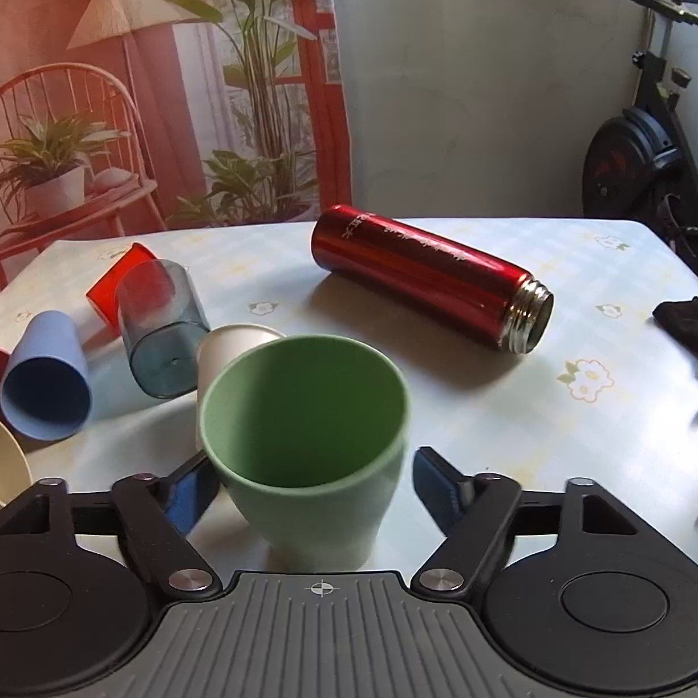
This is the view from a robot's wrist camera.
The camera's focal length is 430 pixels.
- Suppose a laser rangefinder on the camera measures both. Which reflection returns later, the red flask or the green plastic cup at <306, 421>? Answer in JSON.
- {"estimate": "the red flask"}
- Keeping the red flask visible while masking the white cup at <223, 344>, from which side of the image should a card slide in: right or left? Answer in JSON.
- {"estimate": "left"}
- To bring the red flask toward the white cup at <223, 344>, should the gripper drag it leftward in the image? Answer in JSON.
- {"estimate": "yes"}
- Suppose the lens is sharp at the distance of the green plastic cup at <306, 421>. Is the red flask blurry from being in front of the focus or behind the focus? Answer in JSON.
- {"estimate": "behind the focus"}
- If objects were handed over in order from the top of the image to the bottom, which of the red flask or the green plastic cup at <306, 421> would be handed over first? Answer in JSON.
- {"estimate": "the red flask"}
